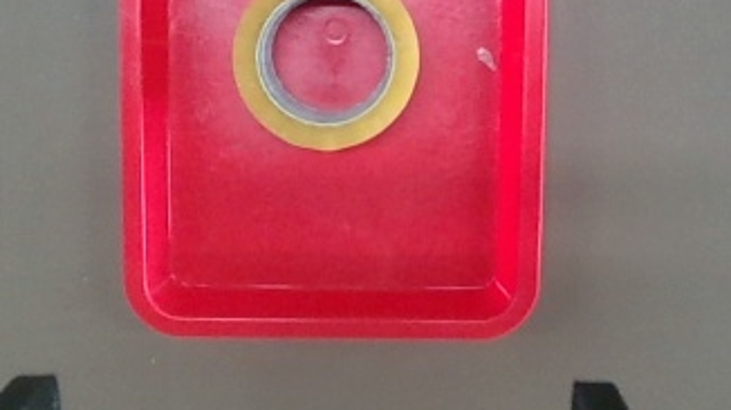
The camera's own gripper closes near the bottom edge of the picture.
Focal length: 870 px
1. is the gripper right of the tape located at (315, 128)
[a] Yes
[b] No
a
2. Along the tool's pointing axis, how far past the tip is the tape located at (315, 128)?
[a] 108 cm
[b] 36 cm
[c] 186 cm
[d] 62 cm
b
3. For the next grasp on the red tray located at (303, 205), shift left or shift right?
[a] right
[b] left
b
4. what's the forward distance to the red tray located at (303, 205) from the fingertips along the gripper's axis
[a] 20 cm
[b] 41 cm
b
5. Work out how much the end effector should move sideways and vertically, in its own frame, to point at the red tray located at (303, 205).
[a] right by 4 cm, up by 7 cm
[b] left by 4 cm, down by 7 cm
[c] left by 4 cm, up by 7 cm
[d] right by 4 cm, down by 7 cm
b
